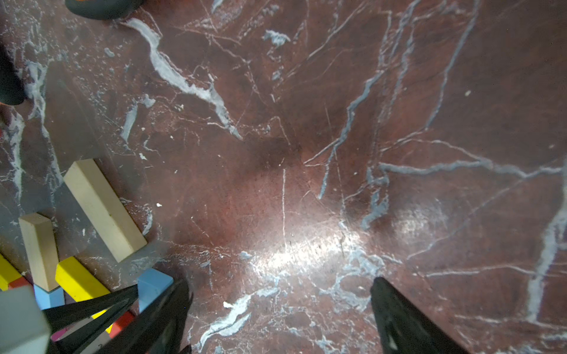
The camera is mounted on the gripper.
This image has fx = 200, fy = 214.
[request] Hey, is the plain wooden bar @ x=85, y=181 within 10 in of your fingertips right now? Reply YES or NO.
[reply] YES
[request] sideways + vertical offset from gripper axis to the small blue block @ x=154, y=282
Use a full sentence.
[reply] The sideways and vertical offset from the gripper's axis to the small blue block @ x=154, y=282 is 11.5 cm left and 7.7 cm down.
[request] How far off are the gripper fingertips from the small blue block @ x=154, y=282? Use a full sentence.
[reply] The distance separating the small blue block @ x=154, y=282 from the fingertips is 15.1 cm.
